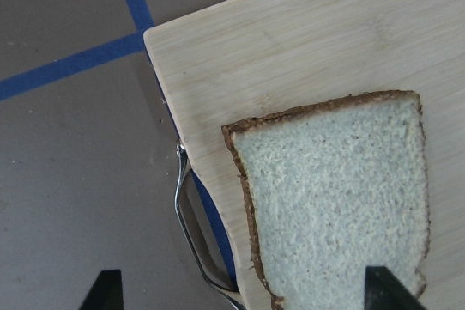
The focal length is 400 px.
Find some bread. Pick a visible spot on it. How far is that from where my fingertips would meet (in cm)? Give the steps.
Where the fingertips would meet: pixel (240, 276), depth ≈ 16.0 cm
Bread: pixel (334, 171), depth ≈ 21.7 cm
Ahead = object depth - fingertip depth = 21.7 - 16.0 = 5.7 cm
Right of the fingertips ≈ 5.5 cm
Down from the fingertips ≈ -3.6 cm
Total distance = sqrt(ahead^2 + right^2 + down^2) = sqrt(5.7^2 + 5.5^2 + (-3.6)^2) = 8.7 cm
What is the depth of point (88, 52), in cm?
21.7
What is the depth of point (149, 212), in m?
0.23
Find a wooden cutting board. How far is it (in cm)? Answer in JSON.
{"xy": [385, 16], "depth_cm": 22.2}
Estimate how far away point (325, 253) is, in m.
0.22
